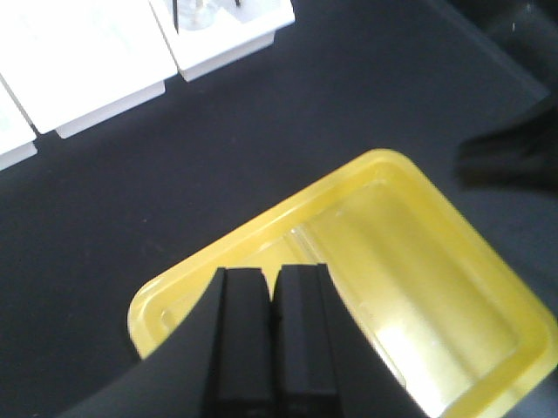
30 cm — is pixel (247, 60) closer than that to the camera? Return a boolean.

False

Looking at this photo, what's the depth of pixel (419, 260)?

44.9 cm.

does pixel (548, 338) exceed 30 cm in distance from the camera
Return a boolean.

True

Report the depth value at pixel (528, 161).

25.0 cm.

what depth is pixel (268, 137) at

50.8 cm.

